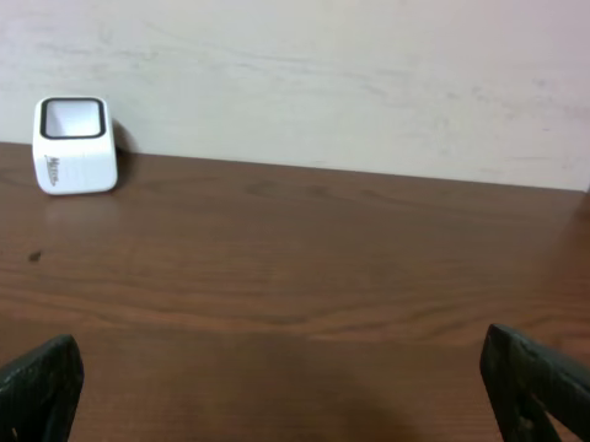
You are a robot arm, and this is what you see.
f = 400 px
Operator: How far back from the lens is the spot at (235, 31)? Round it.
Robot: Close to 0.51 m.
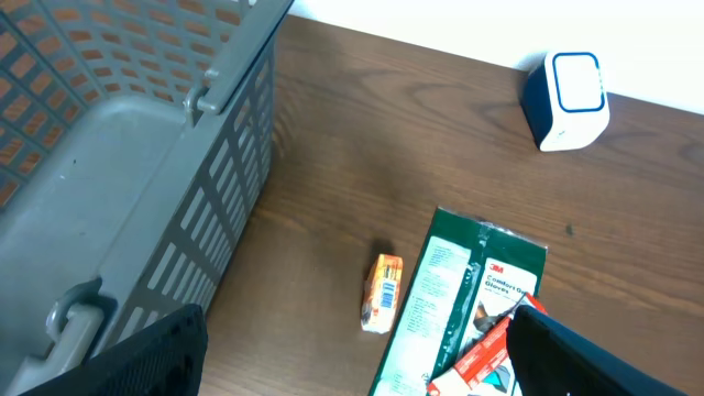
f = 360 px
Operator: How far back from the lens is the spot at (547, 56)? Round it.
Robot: Close to 0.48 m.
